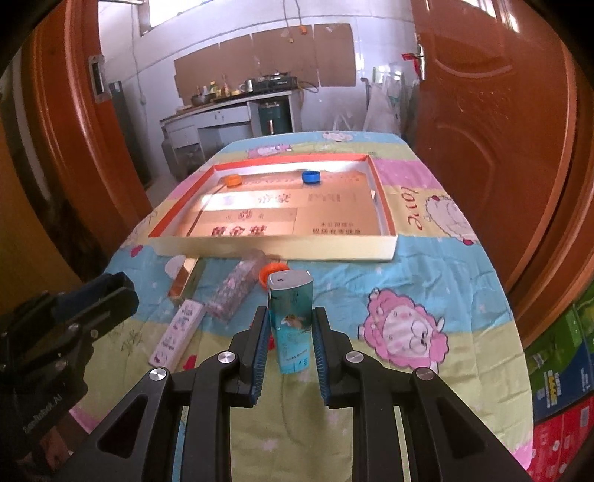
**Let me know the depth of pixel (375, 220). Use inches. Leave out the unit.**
10.6

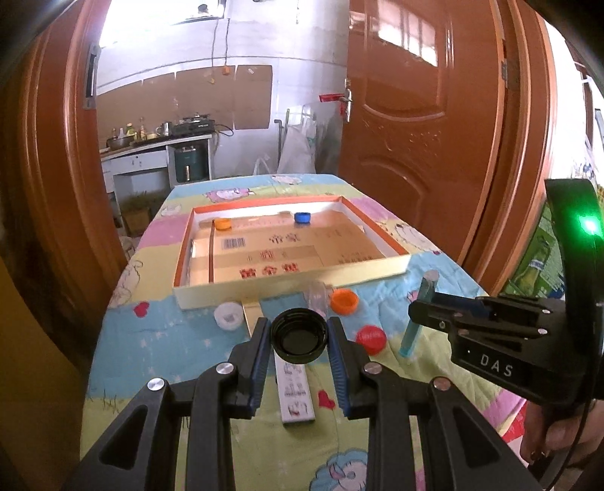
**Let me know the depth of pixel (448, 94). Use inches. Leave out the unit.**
17.4

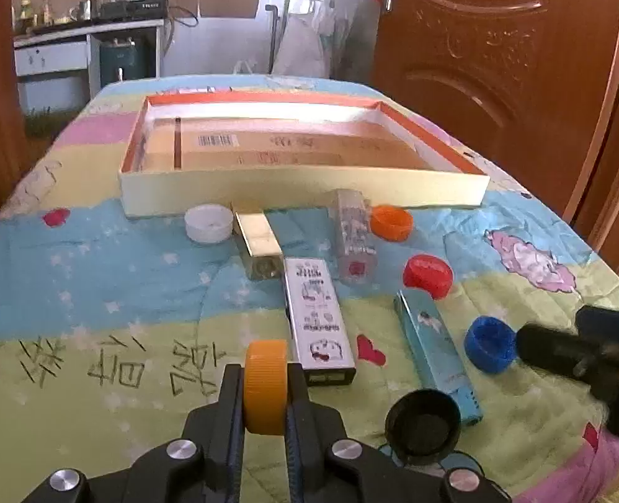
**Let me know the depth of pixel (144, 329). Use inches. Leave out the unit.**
6.4

